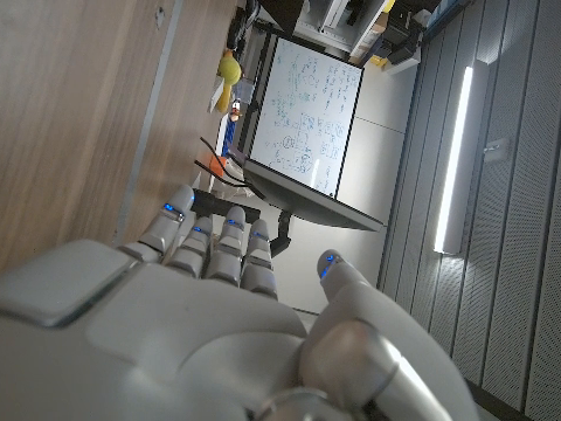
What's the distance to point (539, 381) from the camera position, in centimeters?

That's 114.0 centimeters.

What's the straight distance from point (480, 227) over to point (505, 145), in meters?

The distance is about 0.457 meters.

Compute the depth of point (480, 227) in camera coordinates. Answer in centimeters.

159.0 centimeters.

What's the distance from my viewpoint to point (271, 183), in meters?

Approximately 0.620 meters.

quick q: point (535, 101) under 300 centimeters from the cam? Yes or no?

Yes.

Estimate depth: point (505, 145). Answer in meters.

It's about 1.563 meters away.

